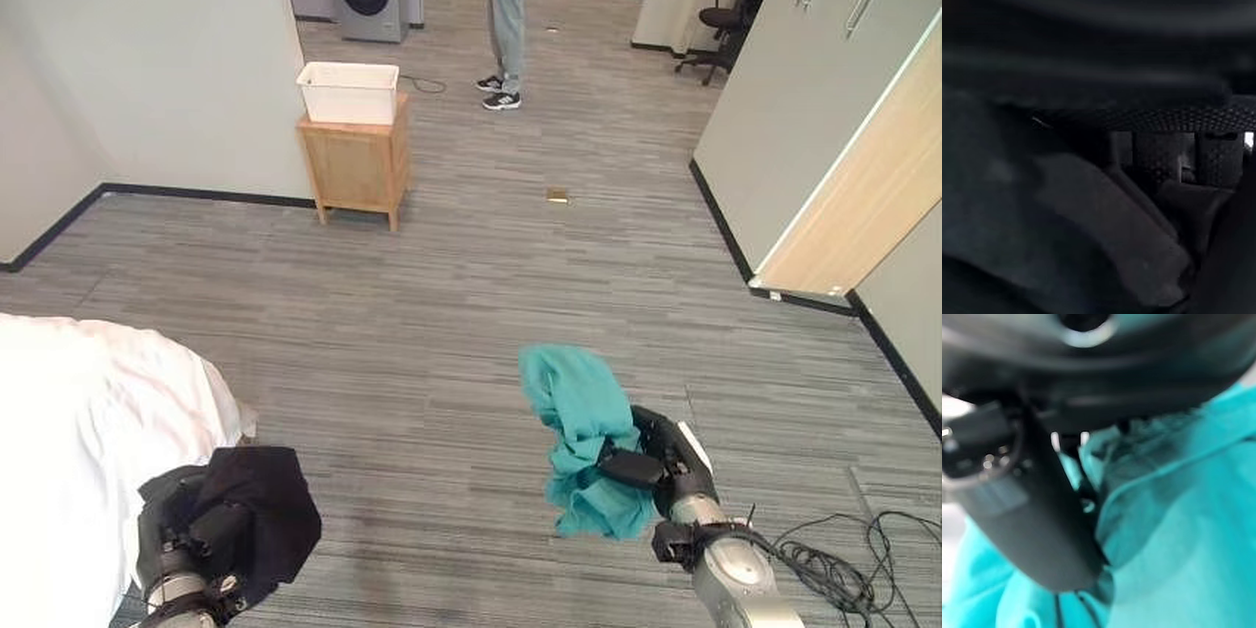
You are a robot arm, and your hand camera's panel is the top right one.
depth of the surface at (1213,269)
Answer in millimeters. Approximately 87 millimeters
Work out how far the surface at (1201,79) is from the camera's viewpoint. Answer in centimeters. Approximately 7 centimeters
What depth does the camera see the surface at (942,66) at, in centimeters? Approximately 7 centimeters
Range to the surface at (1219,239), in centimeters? Approximately 9 centimeters
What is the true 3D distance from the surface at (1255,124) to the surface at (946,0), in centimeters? Approximately 7 centimeters
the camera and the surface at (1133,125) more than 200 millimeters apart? No
